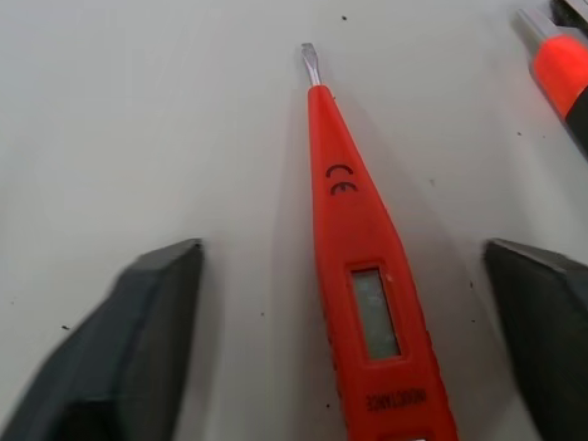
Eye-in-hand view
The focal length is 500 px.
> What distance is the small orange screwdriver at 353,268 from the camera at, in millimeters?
93 millimeters
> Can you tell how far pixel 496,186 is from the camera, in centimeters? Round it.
11 centimeters
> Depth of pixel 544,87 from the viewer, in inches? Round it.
5 inches
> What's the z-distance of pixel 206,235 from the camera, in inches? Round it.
4 inches
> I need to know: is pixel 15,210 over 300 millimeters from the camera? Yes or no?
no
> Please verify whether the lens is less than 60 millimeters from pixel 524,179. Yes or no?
no
